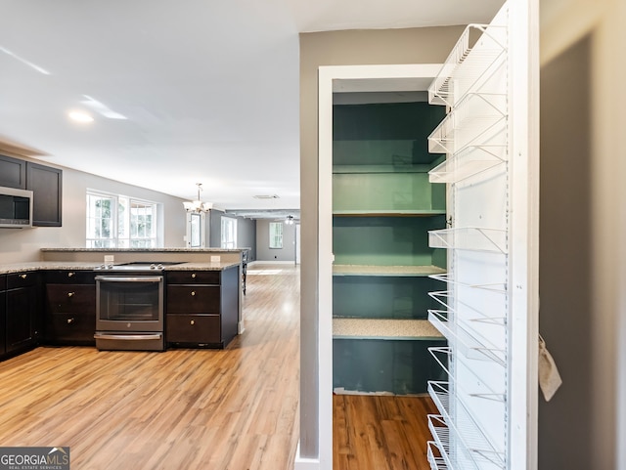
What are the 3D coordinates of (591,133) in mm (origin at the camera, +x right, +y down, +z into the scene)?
(953, -348, 1017)

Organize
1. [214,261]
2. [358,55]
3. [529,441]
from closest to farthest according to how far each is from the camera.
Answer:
[529,441]
[358,55]
[214,261]

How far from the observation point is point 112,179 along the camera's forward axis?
5.48m

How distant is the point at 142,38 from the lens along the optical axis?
1.59 m

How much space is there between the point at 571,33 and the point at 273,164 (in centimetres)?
376

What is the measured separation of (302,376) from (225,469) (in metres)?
0.69

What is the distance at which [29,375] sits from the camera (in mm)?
2730

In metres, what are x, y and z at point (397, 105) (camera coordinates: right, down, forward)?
(0.64, -0.98, 2.24)

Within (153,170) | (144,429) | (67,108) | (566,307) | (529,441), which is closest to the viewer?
(529,441)

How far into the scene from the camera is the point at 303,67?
158cm

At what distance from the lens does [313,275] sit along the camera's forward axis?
5.16 feet

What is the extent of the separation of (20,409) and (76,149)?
9.37 ft

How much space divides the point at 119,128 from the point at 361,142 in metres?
2.45

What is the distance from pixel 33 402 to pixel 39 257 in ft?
8.71

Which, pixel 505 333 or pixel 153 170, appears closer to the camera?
pixel 505 333

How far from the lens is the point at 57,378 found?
2.67 metres

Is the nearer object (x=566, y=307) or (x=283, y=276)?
(x=566, y=307)

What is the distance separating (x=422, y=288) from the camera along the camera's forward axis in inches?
85.7

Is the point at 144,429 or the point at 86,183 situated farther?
the point at 86,183

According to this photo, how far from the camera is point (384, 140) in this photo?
2238mm

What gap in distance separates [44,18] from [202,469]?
2457 mm

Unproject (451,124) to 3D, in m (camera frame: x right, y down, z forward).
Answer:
(0.65, -0.52, 1.39)

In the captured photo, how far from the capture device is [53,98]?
230 cm
